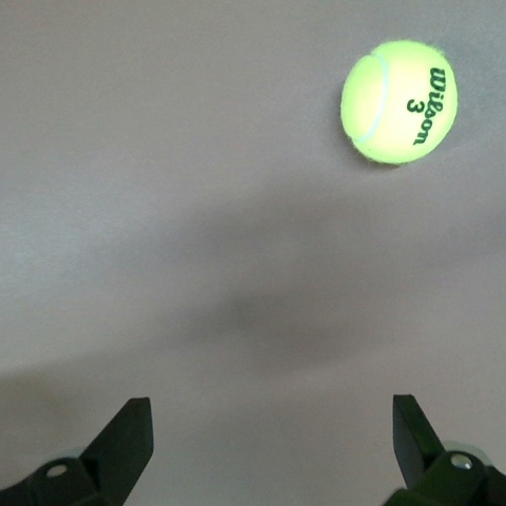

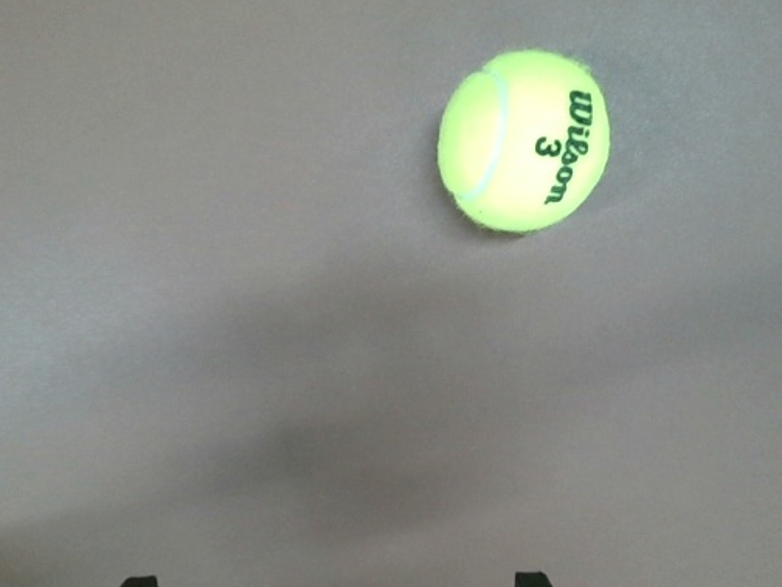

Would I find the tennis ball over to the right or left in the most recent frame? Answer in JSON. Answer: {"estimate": "right"}
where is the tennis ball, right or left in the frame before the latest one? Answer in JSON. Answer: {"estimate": "right"}
